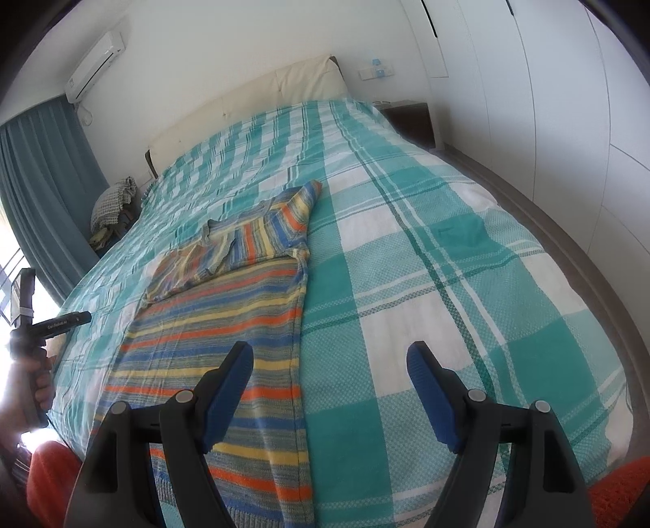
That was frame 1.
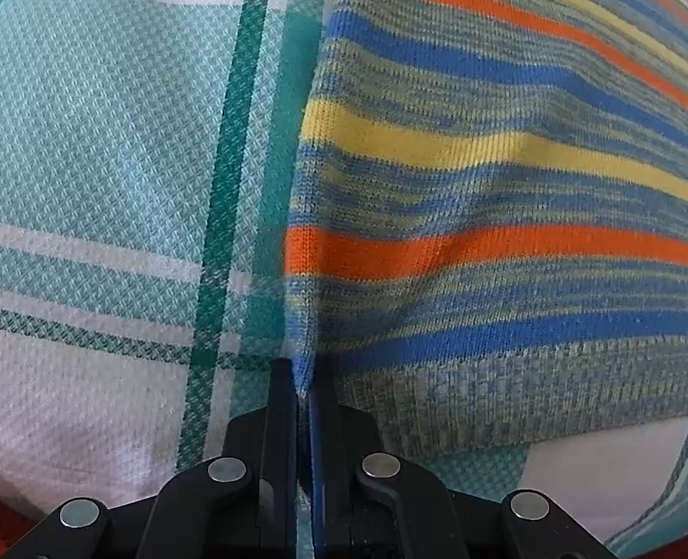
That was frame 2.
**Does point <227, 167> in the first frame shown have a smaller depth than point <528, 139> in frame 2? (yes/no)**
No

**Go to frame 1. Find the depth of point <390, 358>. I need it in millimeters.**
181 mm

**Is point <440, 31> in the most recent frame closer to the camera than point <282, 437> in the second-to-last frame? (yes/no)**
Yes

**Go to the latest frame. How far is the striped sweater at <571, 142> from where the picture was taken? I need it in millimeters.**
127 mm

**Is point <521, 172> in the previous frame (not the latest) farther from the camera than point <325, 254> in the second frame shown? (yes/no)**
Yes

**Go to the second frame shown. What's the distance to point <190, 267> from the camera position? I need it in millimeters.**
101 mm

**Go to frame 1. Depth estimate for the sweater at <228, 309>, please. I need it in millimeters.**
292 mm

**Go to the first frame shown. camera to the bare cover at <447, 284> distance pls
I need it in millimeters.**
205 mm

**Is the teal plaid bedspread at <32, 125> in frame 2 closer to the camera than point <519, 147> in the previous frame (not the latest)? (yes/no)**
Yes

